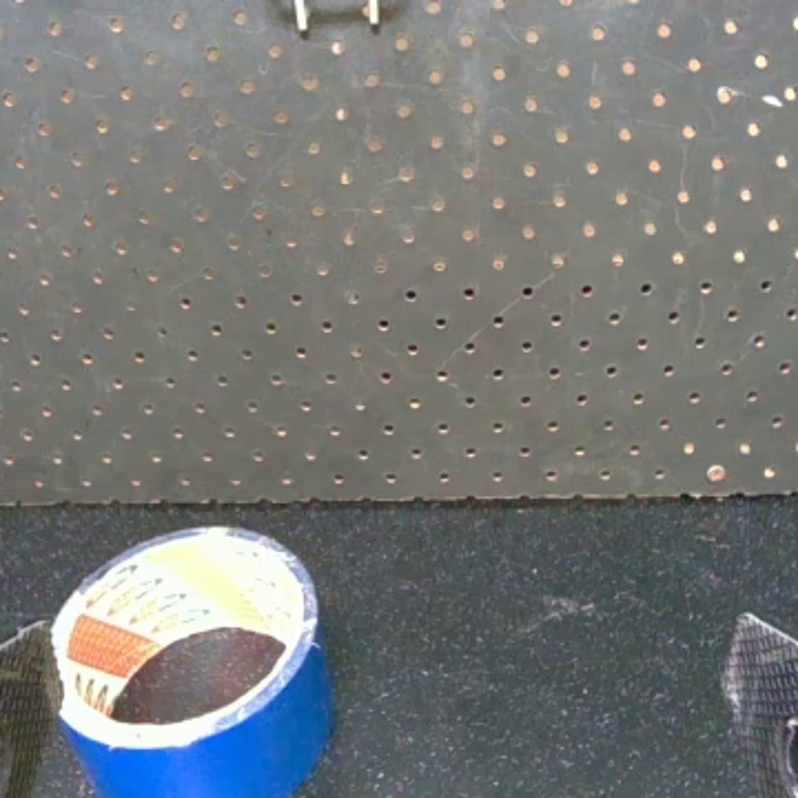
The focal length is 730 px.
How should I move — left/right, up/down — so the gripper aims at the tape roll, in centimeters? A rough figure will do. Tell me briefly.
=> Just 9cm to the left and 15cm down.
Estimate the gripper-frame move that brings the fingertips to the blue tape. Measure in centimeters. A rough figure will do. Tell me briefly.
=> Shift 4cm to the left, 12cm down and 7cm forward.
distance camera the tape roll
Measure in centimeters. A rough figure will do. Tell me briefly.
=> The tape roll sits about 30cm away.
